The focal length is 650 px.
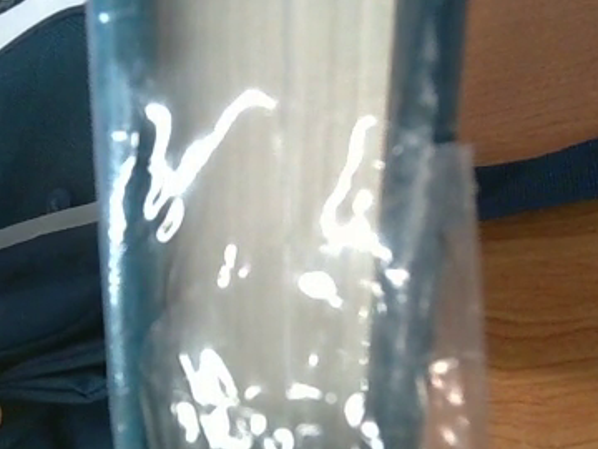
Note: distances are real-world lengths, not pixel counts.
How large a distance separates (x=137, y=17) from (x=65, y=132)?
0.837 feet

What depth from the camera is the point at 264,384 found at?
0.064 m

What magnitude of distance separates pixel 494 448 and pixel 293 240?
193mm

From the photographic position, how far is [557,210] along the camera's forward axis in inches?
9.33

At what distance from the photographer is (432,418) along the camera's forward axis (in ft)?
0.209

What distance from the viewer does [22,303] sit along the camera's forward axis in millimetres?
294

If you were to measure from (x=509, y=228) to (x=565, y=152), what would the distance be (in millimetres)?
33

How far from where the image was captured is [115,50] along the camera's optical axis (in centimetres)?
6.2

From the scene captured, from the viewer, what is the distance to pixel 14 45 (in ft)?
1.071

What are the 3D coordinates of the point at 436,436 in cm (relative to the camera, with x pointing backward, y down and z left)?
(-6.4, 2.0, -1.3)

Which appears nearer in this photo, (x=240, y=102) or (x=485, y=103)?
(x=240, y=102)

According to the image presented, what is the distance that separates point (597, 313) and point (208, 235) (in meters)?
0.193

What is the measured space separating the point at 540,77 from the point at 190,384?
227 mm

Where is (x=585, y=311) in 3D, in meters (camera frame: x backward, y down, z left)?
(-0.224, 0.029, -0.095)

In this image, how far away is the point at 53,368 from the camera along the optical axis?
0.905 ft

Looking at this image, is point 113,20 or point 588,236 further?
point 588,236

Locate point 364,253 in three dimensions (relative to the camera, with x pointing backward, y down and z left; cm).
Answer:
(-6.3, 0.3, -0.6)

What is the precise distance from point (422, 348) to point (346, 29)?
3.1cm

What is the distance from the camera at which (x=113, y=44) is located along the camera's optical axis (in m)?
0.061

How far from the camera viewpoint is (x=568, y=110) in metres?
0.244
